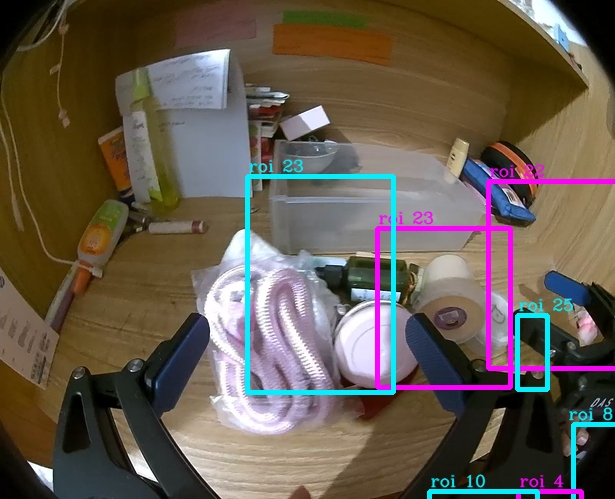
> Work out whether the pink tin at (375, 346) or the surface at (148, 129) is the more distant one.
The surface at (148, 129), it's more distant.
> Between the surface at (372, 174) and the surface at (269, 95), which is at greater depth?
It's the surface at (372, 174).
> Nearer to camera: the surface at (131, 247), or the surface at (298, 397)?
I'd say the surface at (298, 397).
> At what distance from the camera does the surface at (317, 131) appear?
Depth: 14.3 in.
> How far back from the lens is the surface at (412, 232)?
Approximately 9.4 in.
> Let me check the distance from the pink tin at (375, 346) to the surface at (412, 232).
Just about 5.7 in.
